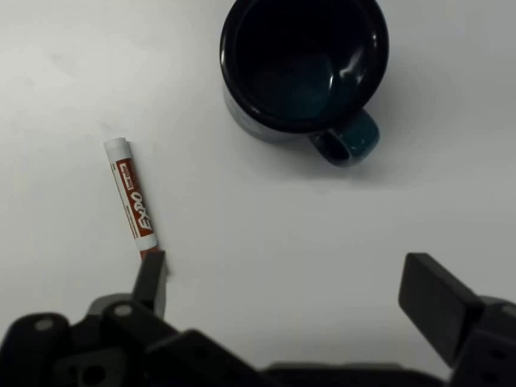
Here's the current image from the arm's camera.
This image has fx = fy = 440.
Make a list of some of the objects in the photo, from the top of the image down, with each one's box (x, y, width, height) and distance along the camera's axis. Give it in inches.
- dark teal mug: [220, 0, 169, 166], 13.6 in
- white dry-erase marker: [104, 138, 54, 120], 14.4 in

